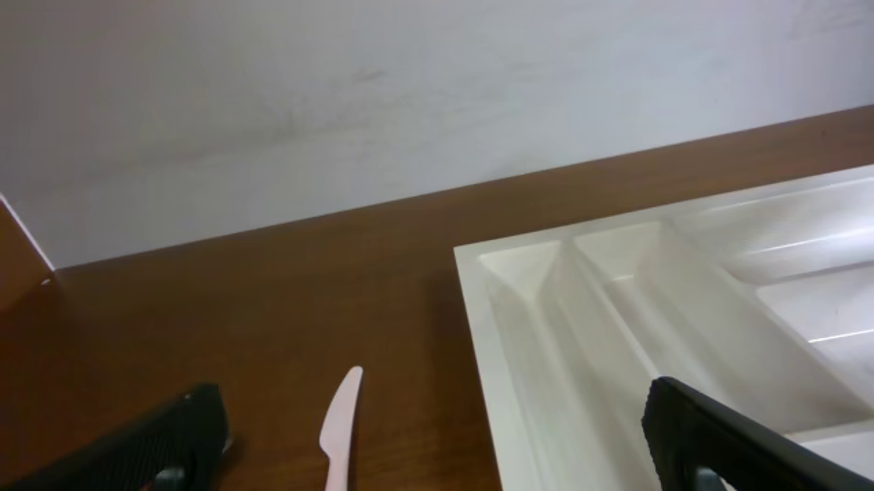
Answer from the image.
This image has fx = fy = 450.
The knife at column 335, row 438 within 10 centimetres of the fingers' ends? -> Nope.
